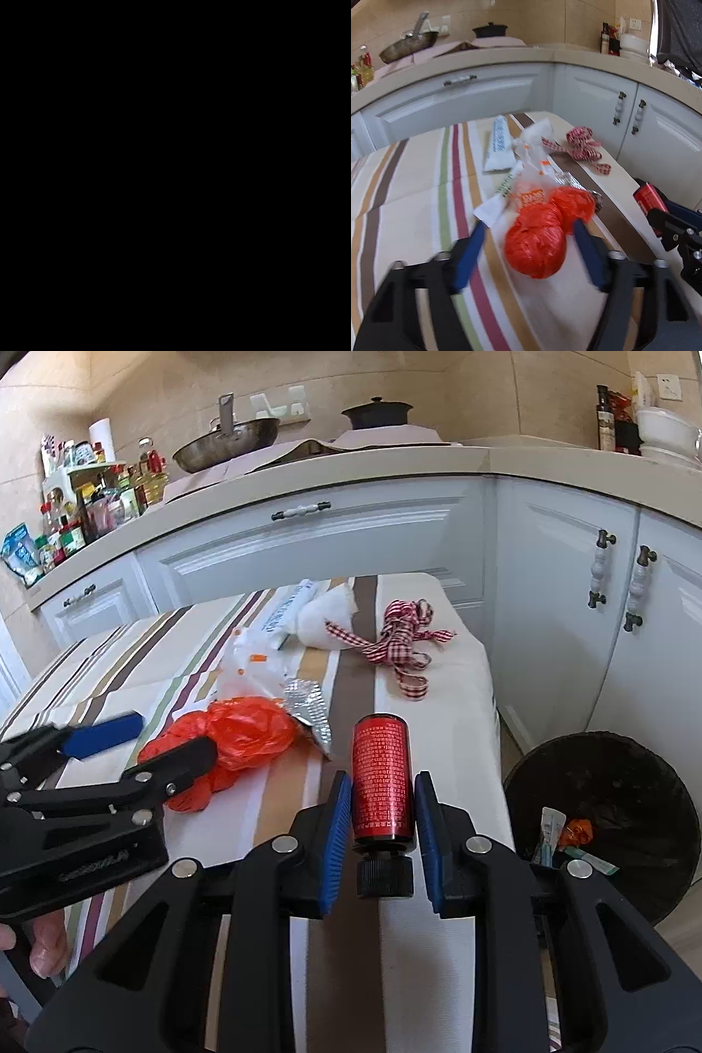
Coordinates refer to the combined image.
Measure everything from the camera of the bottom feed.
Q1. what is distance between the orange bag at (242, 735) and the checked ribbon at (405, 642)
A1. roughly 0.136 meters

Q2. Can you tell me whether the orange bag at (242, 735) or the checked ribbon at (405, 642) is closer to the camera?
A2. the orange bag

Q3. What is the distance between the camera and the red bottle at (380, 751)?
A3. roughly 0.126 meters

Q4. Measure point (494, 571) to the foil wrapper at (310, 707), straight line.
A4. roughly 0.696 meters

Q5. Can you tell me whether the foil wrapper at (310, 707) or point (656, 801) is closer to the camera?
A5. the foil wrapper at (310, 707)

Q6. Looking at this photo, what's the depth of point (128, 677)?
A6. roughly 0.326 meters

